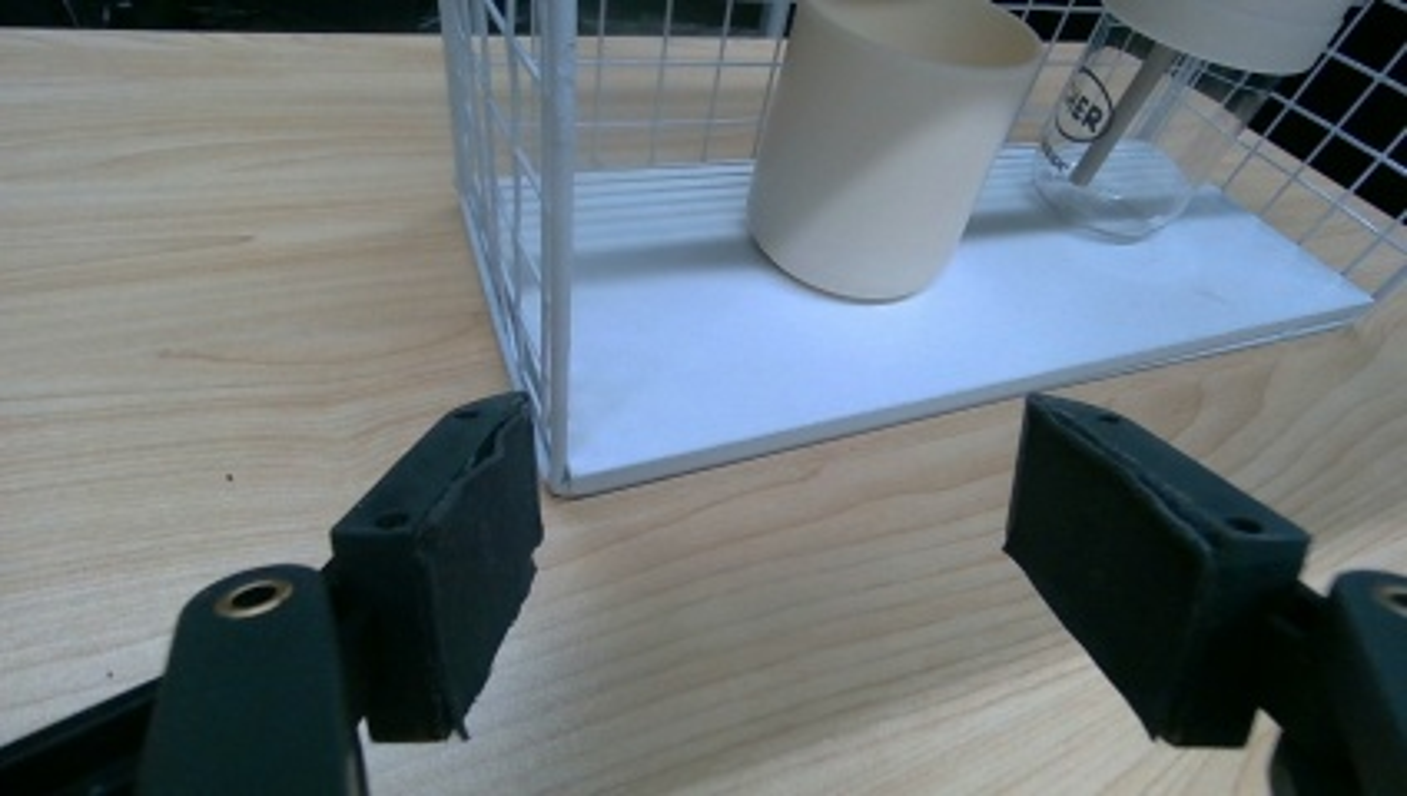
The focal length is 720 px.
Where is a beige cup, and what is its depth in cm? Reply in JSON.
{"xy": [907, 71], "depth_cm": 21.0}
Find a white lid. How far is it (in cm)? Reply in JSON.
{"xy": [1262, 38], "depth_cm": 25.8}
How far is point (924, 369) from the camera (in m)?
0.26
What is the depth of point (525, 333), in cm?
23.3
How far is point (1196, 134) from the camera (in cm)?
29.4
